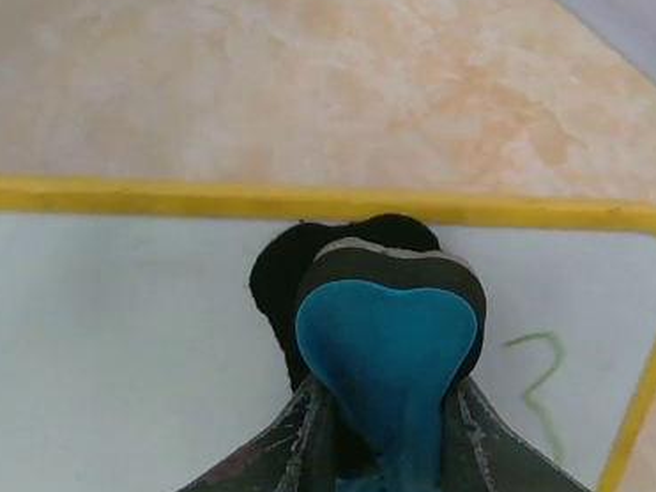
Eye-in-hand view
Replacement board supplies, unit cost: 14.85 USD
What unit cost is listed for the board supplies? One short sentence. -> The listed unit cost is 14.85 USD.
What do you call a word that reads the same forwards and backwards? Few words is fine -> a palindrome
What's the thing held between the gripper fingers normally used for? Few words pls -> wiping marker off a whiteboard
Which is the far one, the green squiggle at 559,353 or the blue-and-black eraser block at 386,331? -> The green squiggle
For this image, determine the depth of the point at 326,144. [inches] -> 13.8 inches
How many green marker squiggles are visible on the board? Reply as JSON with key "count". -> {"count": 1}
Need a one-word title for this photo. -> Erasing
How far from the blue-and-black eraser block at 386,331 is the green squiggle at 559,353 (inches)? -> 2.2 inches
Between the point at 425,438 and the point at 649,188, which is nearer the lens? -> The point at 425,438
